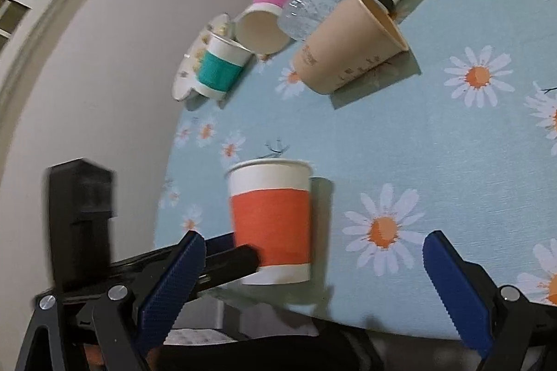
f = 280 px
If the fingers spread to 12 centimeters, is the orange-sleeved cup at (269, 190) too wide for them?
no
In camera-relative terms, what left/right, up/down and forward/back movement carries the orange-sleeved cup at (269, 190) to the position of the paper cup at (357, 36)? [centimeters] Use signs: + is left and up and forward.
[-6.3, 11.3, 0.3]
